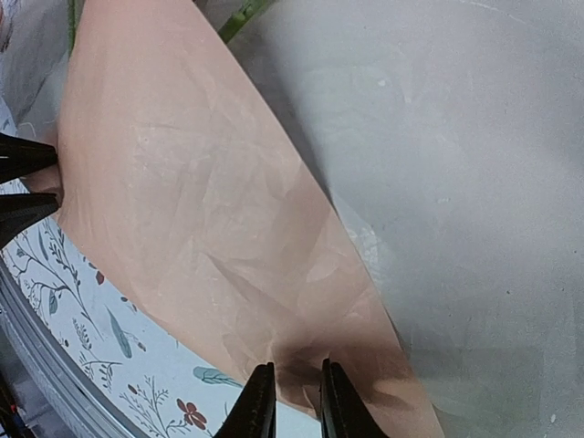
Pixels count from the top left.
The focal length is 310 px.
**I'd like the distance from the camera to the surface at (x=462, y=359). Write numbers in words.**
Eight centimetres

**I'd like the distance from the camera to the surface at (x=399, y=73). Write numbers in words.**
Eight centimetres

**I'd like the distance from the camera to the surface at (x=352, y=21). Write numbers in words.**
Eight centimetres

**I'd like the distance from the camera to the surface at (x=513, y=233). Write numbers in words.**
Seven centimetres

**I'd like the distance from the camera to the surface at (x=333, y=26). Write numbers in words.**
Eight centimetres

